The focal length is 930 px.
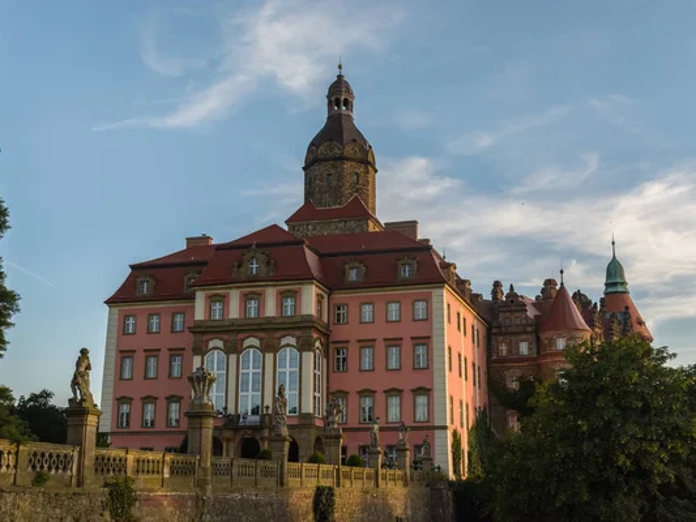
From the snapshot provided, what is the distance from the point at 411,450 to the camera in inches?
2071

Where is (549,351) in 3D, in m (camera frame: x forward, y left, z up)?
(65.26, -14.06, -6.34)

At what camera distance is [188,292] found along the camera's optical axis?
58680 millimetres

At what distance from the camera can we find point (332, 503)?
31.8 meters

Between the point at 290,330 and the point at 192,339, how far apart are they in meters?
7.49

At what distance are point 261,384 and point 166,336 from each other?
29.4 ft

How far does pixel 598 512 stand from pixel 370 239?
1227 inches

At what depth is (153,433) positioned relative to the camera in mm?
56117

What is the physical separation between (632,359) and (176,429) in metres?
31.6

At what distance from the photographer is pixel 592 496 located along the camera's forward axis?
3105cm

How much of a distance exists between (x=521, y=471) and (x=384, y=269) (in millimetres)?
24641

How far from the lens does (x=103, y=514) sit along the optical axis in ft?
64.2

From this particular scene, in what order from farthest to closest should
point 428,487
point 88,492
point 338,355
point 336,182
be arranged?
point 336,182, point 338,355, point 428,487, point 88,492

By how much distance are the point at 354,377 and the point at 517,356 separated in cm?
1626

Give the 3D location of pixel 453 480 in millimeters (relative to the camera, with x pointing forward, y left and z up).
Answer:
(50848, -5761, -11985)

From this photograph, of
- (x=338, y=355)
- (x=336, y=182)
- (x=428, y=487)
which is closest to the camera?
(x=428, y=487)

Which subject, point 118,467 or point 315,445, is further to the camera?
point 315,445

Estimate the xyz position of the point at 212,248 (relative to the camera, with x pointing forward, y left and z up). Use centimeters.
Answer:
(6265, 912, 83)

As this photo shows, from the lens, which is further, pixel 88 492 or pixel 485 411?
pixel 485 411

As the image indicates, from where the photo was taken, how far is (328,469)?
33343 mm

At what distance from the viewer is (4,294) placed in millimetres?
27665

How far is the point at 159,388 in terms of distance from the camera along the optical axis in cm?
5715

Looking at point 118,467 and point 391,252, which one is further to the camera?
point 391,252
